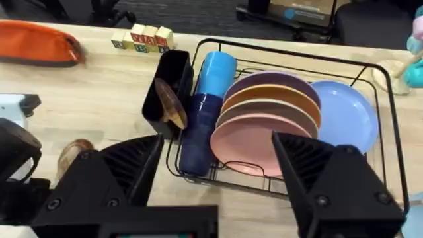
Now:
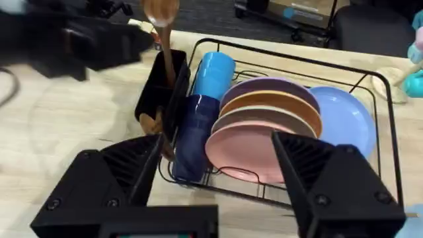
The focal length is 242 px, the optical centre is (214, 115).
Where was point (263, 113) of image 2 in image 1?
[265, 106]
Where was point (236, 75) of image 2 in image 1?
[238, 73]
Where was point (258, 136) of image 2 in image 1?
[261, 129]
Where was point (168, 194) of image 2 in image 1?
[176, 189]
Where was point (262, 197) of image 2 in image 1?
[268, 190]
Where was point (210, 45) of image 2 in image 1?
[212, 45]
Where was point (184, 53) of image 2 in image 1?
[187, 53]
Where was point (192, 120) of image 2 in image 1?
[196, 117]
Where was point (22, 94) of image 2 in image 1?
hidden
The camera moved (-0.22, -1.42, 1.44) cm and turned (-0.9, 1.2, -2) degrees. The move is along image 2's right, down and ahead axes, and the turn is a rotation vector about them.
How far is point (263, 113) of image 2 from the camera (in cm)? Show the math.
Match in image 1: (265, 106)
Lens distortion: small
Without the rotation = (265, 106) rotated by (0.9, -1.2, 2) degrees = (260, 104)
Parallax in y = 104 - 113 = -9 px, too small to triangulate
Estimated depth: about 34.5 cm
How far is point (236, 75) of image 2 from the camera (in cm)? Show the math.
Match in image 1: (238, 73)
Lens distortion: small
Without the rotation = (238, 73) rotated by (0.9, -1.2, 2) degrees = (234, 70)
Parallax in y = 70 - 75 = -5 px, too small to triangulate
Estimated depth: about 57.6 cm
